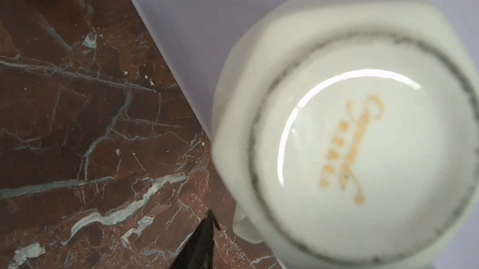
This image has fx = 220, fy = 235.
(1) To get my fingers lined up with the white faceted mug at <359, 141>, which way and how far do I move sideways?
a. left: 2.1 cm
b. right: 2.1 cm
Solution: b
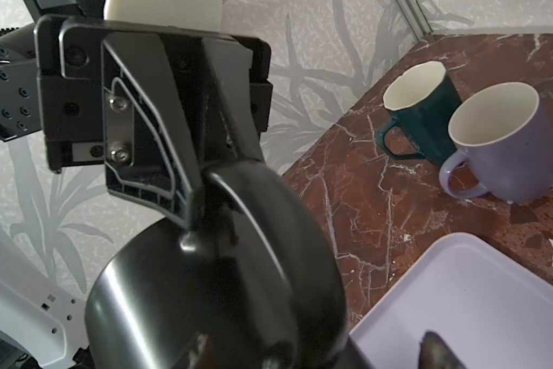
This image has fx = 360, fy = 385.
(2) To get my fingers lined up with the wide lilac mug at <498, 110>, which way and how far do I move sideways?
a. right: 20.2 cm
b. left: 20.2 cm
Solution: a
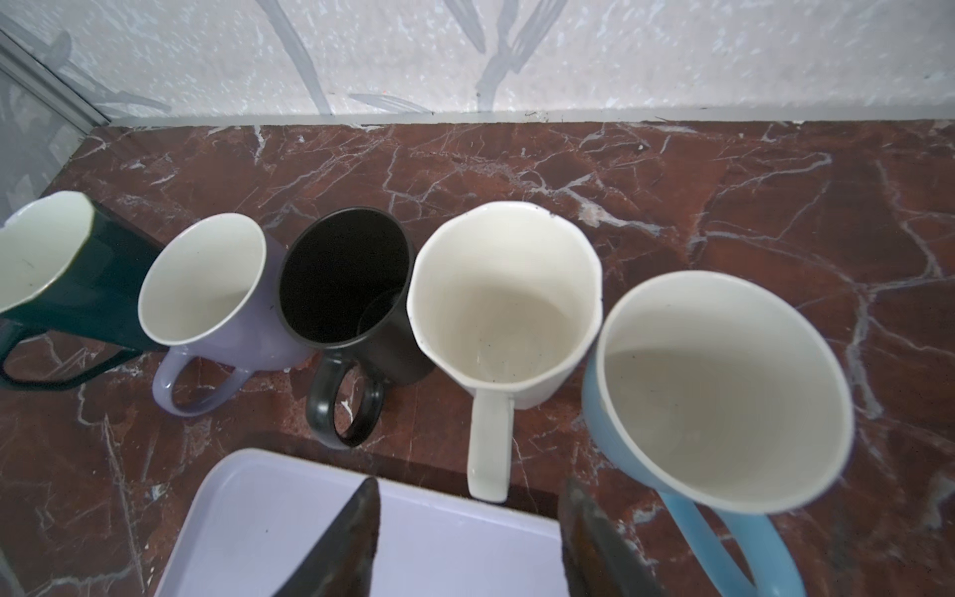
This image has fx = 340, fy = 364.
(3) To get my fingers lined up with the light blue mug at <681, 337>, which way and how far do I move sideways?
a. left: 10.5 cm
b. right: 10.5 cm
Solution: b
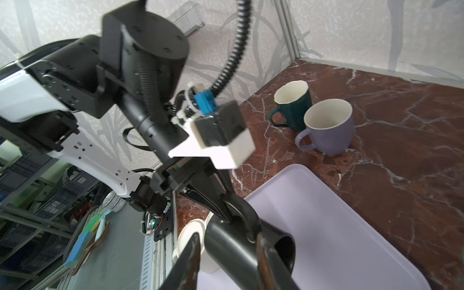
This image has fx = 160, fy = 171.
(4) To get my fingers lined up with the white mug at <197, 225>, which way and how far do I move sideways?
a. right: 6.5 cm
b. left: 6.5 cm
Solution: b
